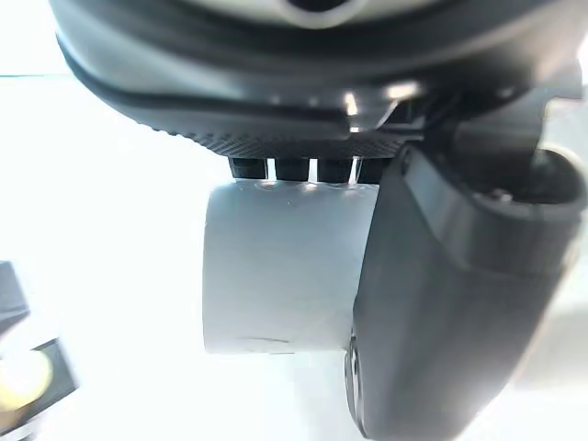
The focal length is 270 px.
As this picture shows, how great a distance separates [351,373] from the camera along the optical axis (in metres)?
0.086

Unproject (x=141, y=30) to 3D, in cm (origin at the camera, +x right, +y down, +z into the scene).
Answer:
(-2.4, -3.0, 4.0)

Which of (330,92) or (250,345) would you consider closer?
(330,92)

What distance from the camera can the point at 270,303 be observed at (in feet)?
0.303

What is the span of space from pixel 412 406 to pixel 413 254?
0.122ft

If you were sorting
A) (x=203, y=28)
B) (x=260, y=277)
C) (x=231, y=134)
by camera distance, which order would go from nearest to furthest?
(x=203, y=28) < (x=231, y=134) < (x=260, y=277)

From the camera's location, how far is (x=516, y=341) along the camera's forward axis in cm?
5.1

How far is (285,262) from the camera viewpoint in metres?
0.093

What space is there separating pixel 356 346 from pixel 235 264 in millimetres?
47

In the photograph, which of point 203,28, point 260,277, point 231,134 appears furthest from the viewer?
point 260,277

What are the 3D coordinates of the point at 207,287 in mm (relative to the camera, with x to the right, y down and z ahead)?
(-34, 18, 94)

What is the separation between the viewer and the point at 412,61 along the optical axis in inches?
1.62

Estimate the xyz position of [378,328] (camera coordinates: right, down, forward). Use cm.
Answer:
(1.7, 2.2, 6.5)

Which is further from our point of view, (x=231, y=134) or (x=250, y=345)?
(x=250, y=345)

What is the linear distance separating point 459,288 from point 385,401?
3.7 centimetres

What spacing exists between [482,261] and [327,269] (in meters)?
0.053

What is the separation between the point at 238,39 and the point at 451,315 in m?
0.058

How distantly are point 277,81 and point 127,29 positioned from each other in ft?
0.075

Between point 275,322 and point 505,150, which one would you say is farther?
point 275,322

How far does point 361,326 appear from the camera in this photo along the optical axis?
0.240 ft

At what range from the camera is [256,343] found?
9.4cm

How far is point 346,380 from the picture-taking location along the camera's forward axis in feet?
0.305

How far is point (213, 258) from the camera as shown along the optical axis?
0.303ft
